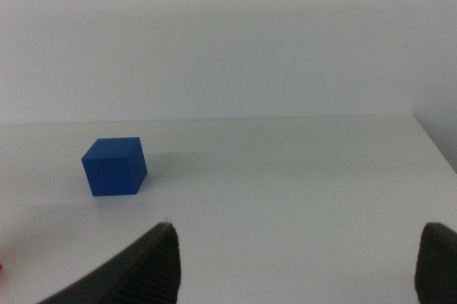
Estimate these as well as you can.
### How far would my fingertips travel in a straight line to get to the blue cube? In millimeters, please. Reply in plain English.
I'd put it at 366 mm.

